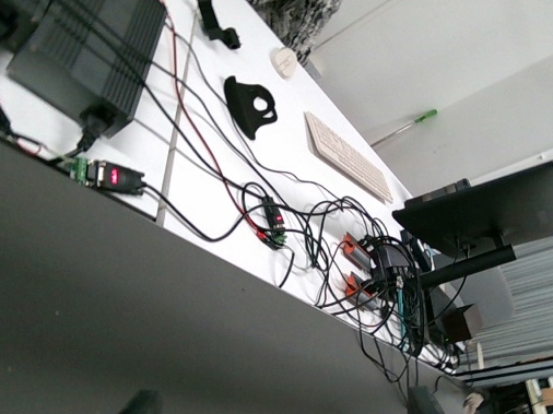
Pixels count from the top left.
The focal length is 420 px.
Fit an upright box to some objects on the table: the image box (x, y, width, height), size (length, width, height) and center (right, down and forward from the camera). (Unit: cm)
black plastic part: [87, 161, 57, 33]; [6.9, 3.3, 1.6]; [-19.4, -3.2, 53.5] cm

